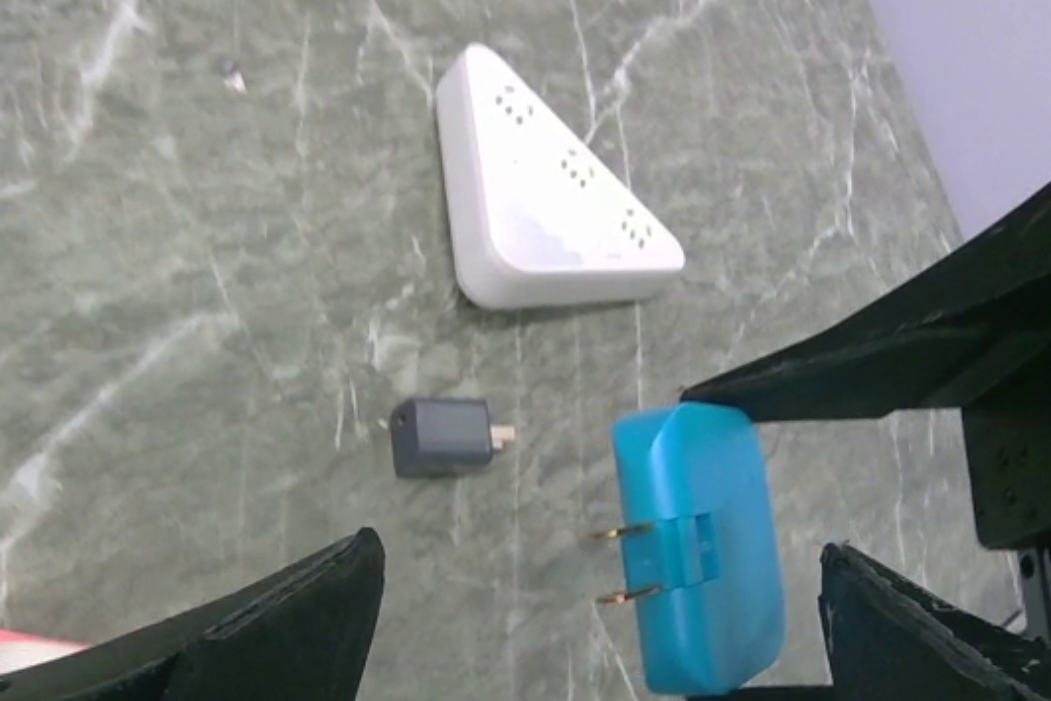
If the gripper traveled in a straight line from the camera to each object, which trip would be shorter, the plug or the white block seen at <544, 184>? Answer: the plug
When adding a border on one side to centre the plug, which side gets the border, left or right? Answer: right
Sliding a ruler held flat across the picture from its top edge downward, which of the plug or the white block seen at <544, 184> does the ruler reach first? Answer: the white block
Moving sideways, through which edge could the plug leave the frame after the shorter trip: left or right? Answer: right
